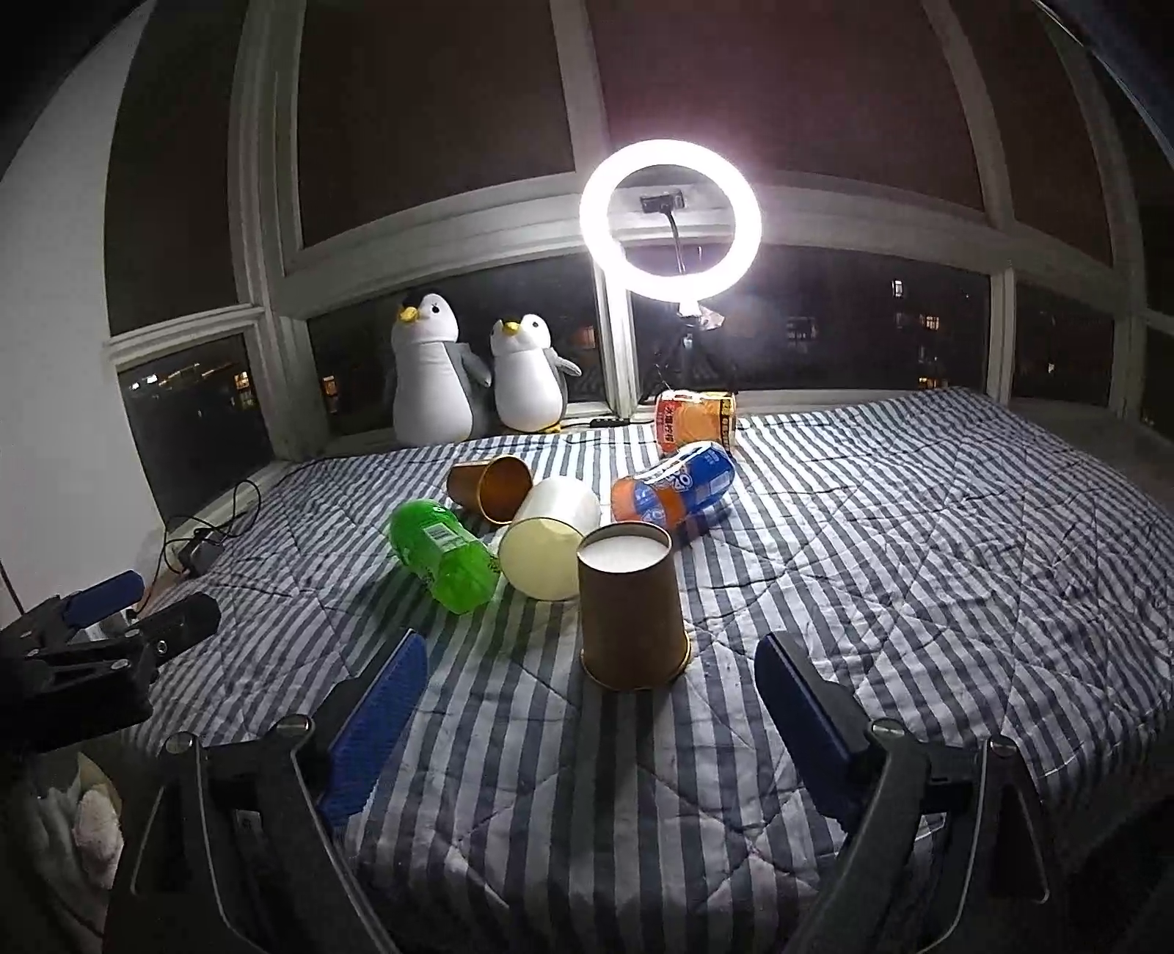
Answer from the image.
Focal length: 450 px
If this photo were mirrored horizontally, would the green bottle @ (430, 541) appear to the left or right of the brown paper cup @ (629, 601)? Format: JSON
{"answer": "right"}
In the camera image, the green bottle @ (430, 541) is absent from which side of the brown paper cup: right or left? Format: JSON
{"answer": "right"}
